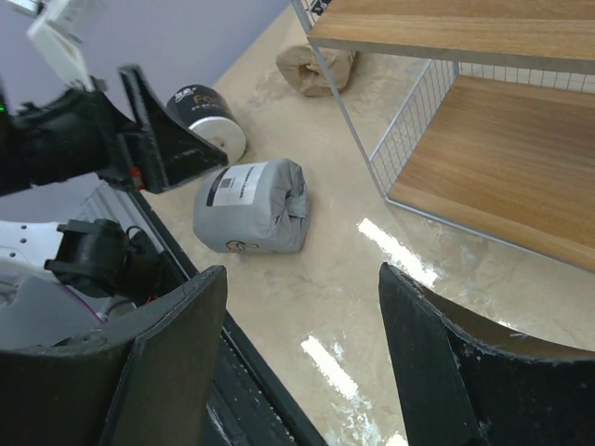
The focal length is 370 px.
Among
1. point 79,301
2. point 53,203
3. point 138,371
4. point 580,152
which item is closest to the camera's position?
point 138,371

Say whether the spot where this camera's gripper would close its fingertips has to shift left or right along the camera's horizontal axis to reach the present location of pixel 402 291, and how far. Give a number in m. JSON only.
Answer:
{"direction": "right", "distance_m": 0.032}

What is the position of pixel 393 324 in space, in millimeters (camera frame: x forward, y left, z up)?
(124, -30, -33)

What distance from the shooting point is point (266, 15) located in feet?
2.377

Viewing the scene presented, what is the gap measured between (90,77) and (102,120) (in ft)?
0.109

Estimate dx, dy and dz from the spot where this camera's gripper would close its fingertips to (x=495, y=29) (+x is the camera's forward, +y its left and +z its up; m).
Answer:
(0.029, -0.096, 0.116)

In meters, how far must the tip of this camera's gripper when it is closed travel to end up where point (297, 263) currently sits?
0.316

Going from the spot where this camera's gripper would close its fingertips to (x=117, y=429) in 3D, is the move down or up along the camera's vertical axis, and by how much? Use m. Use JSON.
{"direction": "down", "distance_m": 0.020}

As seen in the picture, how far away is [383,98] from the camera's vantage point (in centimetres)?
51.4

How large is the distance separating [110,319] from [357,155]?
448mm

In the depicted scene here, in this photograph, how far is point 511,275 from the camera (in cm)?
35.6

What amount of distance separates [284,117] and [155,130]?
1.039 ft

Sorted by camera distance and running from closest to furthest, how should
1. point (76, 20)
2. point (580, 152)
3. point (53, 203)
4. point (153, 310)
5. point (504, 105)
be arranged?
point (153, 310), point (76, 20), point (580, 152), point (504, 105), point (53, 203)

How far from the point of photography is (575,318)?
0.321 metres

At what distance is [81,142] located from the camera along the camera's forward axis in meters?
0.284

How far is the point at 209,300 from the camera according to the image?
12.3cm

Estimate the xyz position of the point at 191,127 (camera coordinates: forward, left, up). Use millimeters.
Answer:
(507, 157, 140)

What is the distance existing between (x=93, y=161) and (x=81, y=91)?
0.054m

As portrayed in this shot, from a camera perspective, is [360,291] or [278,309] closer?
[360,291]

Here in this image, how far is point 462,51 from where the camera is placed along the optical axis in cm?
18.3

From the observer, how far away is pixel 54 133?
27.3 centimetres

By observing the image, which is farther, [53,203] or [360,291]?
[53,203]

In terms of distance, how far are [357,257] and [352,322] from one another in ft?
0.249

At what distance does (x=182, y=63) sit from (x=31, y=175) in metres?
0.487

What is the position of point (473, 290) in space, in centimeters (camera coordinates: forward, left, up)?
(36.5, -16.9, -6.2)

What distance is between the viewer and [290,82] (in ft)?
1.830

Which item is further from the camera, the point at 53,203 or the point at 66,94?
the point at 53,203
